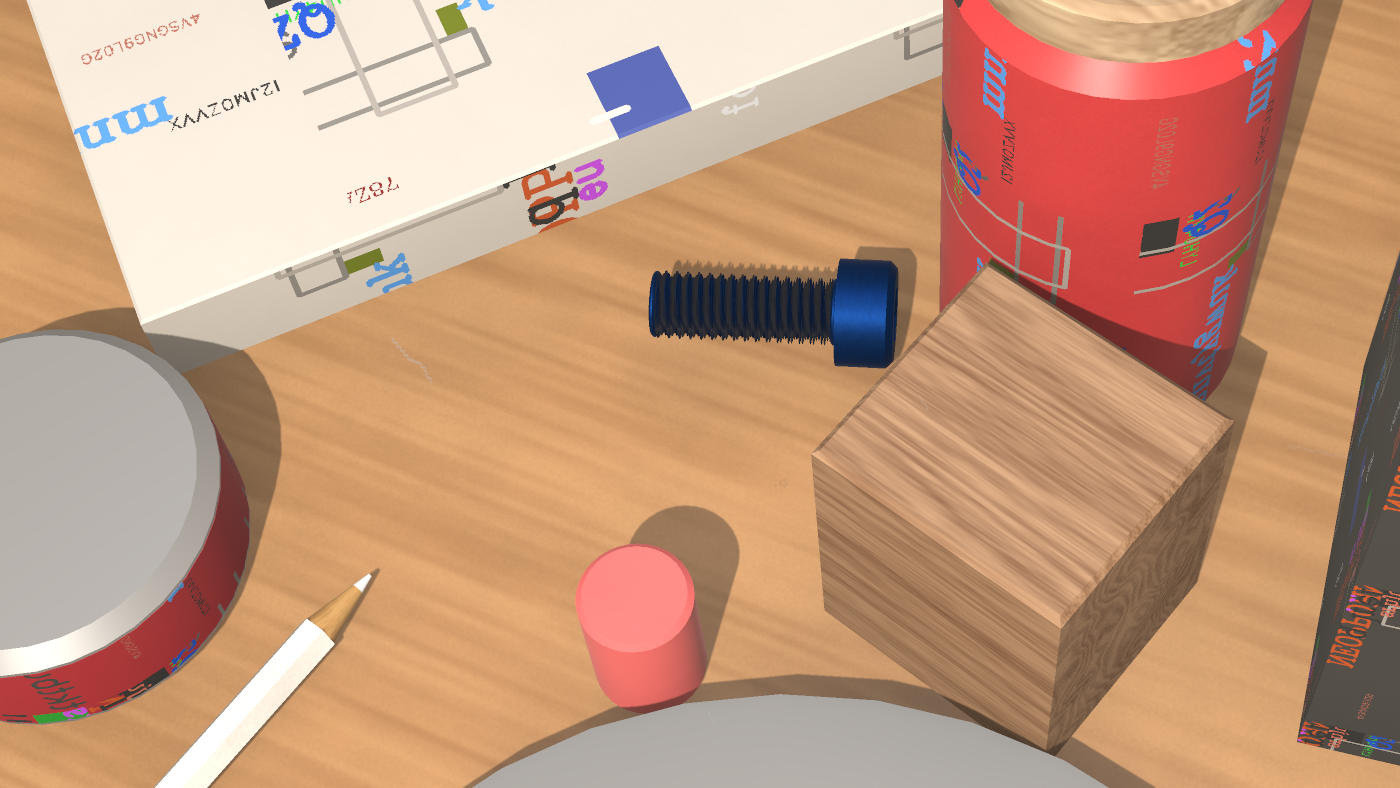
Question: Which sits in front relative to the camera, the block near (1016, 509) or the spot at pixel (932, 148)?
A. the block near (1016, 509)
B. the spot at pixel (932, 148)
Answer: A

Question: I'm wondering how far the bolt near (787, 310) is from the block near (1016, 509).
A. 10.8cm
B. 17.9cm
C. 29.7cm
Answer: A

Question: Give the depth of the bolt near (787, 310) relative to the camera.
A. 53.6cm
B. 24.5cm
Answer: A

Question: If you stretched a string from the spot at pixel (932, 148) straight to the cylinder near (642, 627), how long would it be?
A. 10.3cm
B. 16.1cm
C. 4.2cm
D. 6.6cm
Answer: B

